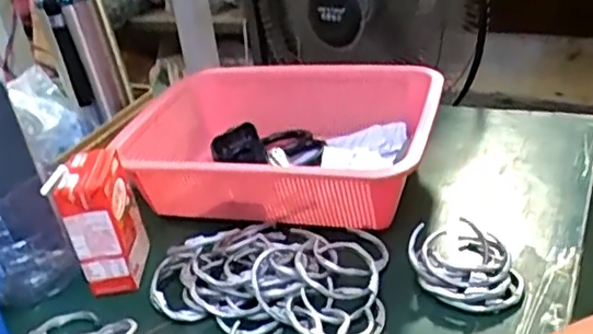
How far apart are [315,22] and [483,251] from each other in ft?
1.486

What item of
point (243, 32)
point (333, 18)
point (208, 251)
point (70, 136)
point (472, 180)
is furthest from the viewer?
point (243, 32)

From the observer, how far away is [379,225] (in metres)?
0.578

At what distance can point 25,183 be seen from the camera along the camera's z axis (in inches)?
22.18

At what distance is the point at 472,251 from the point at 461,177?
0.421 feet

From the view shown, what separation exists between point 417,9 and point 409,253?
17.81 inches

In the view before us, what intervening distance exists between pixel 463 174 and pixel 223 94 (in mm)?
278

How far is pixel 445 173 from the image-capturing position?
66.2 centimetres

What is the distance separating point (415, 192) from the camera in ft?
1.994

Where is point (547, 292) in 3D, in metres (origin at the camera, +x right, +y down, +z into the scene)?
(0.188, 0.094, 0.495)

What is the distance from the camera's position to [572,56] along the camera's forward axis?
2113mm

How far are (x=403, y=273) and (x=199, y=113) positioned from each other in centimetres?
33.4

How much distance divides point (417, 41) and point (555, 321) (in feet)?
1.677

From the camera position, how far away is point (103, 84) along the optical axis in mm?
750

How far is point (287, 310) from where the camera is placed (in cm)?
49.0

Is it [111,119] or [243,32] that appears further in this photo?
[243,32]

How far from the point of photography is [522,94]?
7.696ft

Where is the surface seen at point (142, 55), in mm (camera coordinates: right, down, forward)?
(-507, -368, 2176)

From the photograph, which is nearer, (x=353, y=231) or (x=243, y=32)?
(x=353, y=231)

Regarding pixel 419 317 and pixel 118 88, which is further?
pixel 118 88

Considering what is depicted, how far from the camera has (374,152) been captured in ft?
2.146

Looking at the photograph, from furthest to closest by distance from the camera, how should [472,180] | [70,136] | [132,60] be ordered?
[132,60] → [70,136] → [472,180]

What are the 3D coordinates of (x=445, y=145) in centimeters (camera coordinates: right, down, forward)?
(15.3, -2.2, 67.9)
